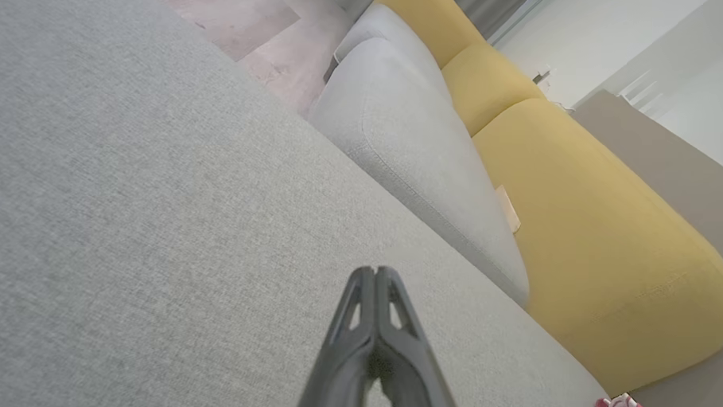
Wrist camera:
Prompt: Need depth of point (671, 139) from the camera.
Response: 129.4 cm.

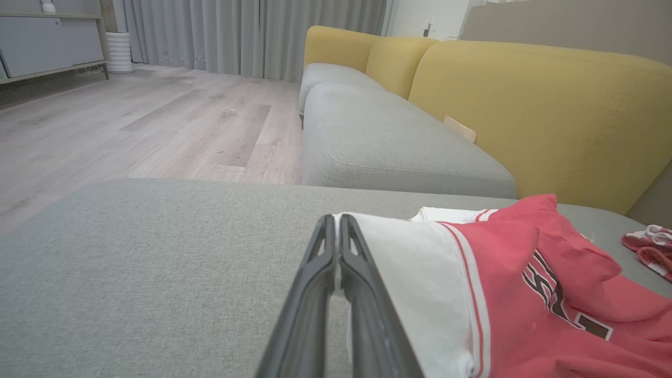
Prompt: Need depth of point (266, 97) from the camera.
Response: 247.9 cm.

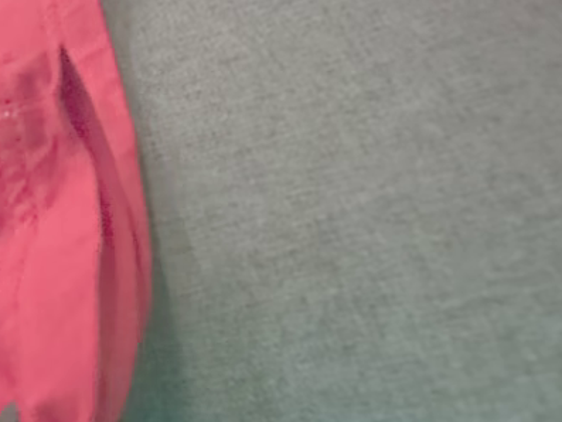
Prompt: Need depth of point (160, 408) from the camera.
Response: 12.9 cm.

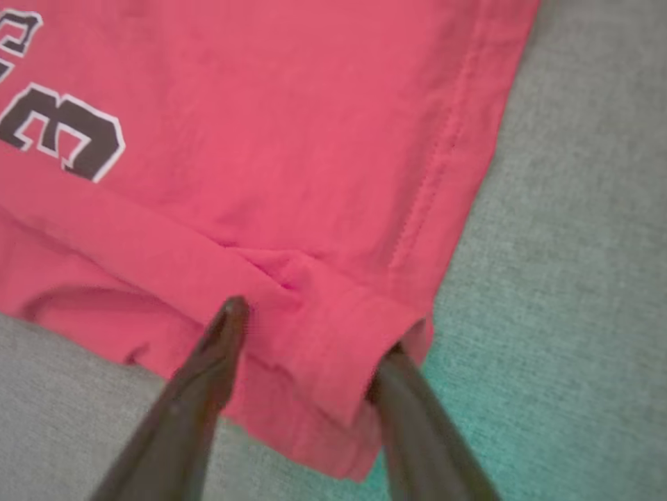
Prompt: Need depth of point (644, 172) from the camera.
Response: 11.2 cm.

